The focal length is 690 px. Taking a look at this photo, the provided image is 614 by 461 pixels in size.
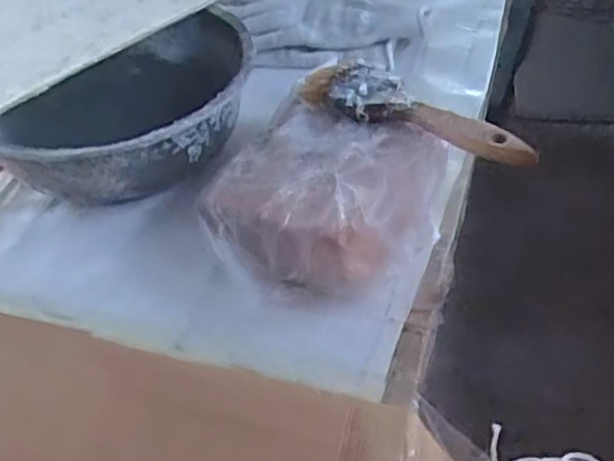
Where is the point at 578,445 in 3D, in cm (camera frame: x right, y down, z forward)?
(54.6, 43.2, 139.8)

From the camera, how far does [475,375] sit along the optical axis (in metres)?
1.37

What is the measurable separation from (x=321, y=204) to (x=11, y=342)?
0.19 meters

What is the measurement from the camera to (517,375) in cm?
142.1

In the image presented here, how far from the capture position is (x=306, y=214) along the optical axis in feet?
1.35

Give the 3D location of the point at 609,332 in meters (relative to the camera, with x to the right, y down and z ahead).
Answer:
(0.630, 0.211, 1.433)

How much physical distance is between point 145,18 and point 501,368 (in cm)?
113.5

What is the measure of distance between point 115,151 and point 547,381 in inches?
47.40

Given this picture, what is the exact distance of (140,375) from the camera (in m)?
0.38

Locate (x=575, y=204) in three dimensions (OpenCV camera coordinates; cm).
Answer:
(55.9, -5.5, 142.5)

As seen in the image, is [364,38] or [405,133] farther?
[364,38]

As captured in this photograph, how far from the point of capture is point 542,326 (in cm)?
145.1

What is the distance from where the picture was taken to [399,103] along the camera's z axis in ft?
1.50

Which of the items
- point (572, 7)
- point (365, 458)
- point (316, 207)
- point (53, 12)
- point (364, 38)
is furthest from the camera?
point (572, 7)

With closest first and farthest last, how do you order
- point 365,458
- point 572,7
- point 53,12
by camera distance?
point 365,458
point 53,12
point 572,7

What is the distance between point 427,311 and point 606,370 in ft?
3.82

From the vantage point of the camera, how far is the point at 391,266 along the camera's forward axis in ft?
1.35

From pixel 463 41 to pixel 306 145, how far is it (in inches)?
10.76

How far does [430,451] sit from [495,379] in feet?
3.51

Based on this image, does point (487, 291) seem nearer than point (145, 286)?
No

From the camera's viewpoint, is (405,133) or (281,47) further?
(281,47)

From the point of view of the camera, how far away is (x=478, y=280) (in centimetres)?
145.0

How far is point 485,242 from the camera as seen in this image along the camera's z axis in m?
1.44
